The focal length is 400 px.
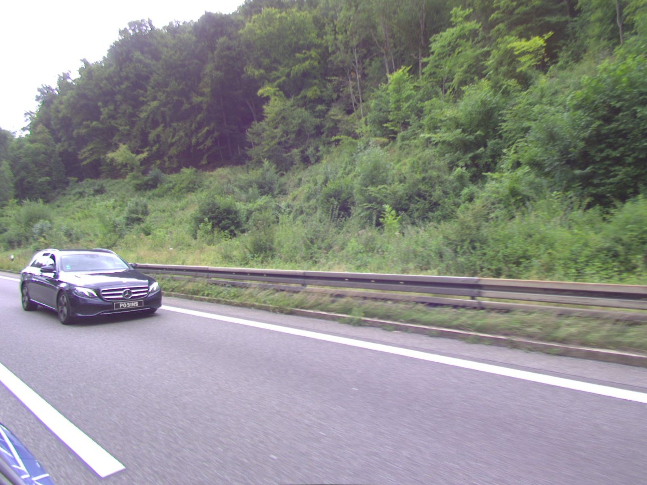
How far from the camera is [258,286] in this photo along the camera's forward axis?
10035 millimetres

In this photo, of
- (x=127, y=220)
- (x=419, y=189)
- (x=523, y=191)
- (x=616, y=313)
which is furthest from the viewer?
(x=127, y=220)

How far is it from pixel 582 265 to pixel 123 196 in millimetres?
81283

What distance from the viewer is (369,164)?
87.4 ft

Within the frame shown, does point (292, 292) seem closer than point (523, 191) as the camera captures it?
Yes

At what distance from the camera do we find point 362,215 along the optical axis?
28.9 m

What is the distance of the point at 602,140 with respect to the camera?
14.1m

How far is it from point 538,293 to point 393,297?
242cm

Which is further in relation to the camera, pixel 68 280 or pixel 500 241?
pixel 500 241

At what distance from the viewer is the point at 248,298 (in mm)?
9758

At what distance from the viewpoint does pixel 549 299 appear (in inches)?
242

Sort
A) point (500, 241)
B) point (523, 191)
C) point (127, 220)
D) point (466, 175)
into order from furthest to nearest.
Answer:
point (127, 220) → point (466, 175) → point (523, 191) → point (500, 241)

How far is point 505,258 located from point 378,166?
643 inches

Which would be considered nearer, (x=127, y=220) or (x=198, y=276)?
(x=198, y=276)

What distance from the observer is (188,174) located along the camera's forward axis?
79817mm

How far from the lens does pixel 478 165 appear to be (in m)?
25.2

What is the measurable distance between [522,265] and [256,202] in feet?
131

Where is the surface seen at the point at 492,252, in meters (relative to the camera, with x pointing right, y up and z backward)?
(4.56, -0.27, -10.82)

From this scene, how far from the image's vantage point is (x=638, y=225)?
871 centimetres

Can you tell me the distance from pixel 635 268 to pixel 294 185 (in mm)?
47783

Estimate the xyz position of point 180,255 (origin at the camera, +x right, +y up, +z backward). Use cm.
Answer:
(-717, -62, -2033)

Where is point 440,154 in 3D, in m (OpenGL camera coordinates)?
(8.25, 6.01, -28.45)

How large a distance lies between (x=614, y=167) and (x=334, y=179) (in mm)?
20160
